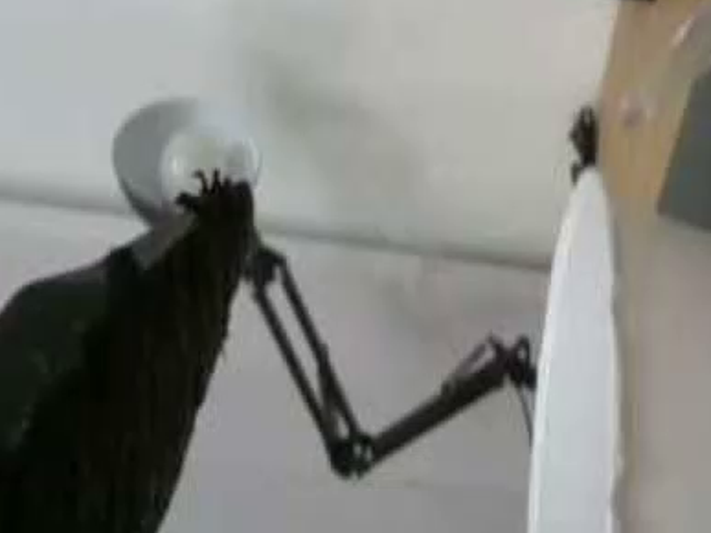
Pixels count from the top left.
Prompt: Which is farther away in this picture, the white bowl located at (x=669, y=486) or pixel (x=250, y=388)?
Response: Pixel (x=250, y=388)

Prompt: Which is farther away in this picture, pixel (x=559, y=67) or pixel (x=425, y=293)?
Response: Pixel (x=425, y=293)

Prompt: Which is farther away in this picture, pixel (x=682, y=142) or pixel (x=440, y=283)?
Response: Pixel (x=440, y=283)

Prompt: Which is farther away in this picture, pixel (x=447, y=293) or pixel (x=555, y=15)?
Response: Pixel (x=447, y=293)

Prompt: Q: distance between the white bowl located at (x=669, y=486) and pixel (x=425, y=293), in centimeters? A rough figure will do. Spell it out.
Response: Eighty-four centimetres

